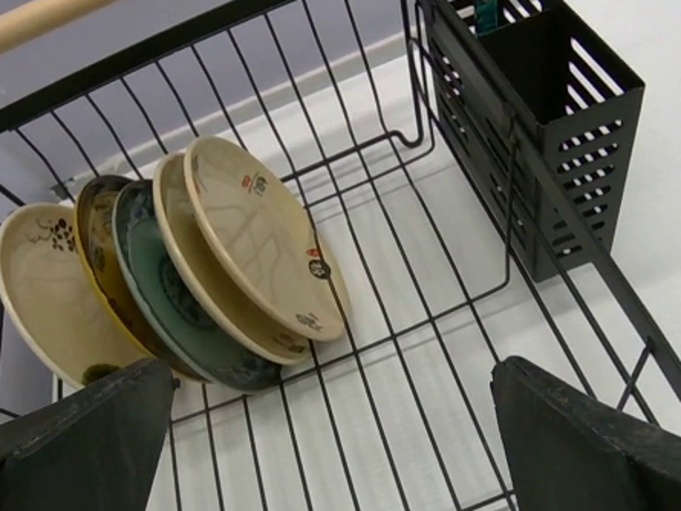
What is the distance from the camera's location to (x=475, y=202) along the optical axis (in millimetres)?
439

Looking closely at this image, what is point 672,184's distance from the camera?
0.400 m

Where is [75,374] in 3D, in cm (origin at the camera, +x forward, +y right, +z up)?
(33.8, -15.1, -6.8)

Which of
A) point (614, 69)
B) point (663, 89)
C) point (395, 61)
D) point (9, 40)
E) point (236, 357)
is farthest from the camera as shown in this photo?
point (395, 61)

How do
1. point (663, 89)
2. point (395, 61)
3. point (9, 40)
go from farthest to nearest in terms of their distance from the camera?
1. point (395, 61)
2. point (663, 89)
3. point (9, 40)

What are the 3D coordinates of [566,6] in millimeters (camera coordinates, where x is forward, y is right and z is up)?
(286, 106, 116)

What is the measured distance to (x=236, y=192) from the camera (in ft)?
1.333

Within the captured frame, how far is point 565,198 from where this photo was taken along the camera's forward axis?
0.787ft

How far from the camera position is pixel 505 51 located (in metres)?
0.304

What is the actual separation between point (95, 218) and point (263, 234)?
11.0cm

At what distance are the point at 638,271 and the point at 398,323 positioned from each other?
156 mm

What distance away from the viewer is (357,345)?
15.74 inches

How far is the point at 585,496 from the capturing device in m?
0.089

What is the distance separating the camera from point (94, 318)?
386 millimetres

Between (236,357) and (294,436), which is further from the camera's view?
(294,436)

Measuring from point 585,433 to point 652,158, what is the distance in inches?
15.17

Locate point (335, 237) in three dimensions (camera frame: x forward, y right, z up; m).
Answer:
(0.459, -0.003, 0.013)

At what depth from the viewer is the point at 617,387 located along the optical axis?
33.6 centimetres

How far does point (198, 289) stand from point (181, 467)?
0.148 metres

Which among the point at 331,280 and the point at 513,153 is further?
the point at 331,280

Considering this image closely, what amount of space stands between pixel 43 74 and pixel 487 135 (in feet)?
1.359

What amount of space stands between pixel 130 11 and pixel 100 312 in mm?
276

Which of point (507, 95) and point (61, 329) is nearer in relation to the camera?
point (507, 95)
